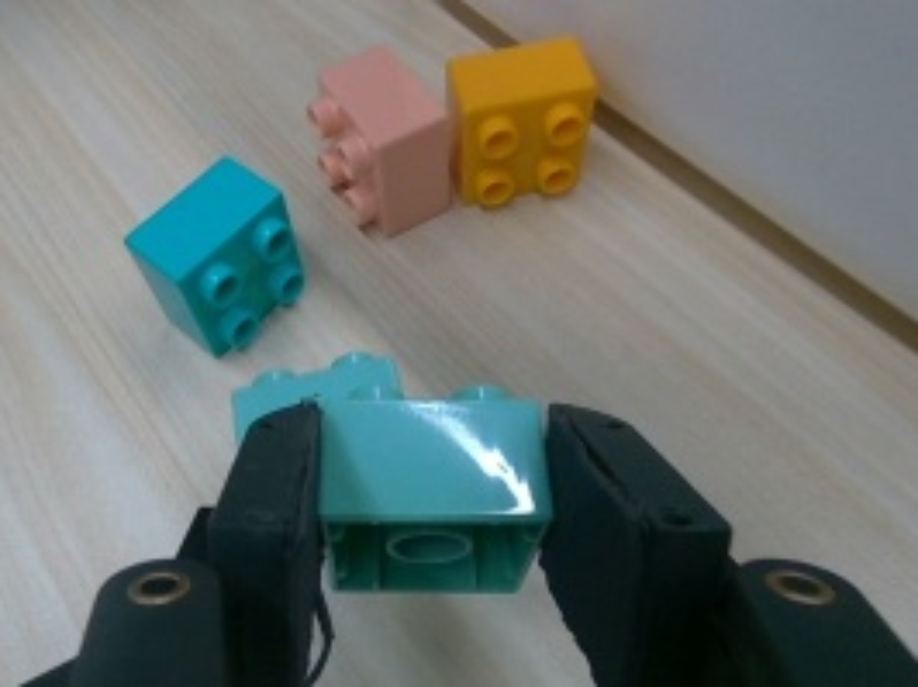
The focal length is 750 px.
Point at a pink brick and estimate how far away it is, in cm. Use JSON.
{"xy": [384, 143], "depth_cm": 16.8}
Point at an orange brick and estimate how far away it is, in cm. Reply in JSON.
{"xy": [519, 119], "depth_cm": 17.3}
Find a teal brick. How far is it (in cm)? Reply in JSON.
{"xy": [219, 257], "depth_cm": 16.1}
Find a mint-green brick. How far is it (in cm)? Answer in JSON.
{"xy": [429, 467], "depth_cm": 9.7}
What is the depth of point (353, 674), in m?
0.145
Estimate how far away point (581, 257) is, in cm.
18.6
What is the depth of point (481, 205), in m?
0.193
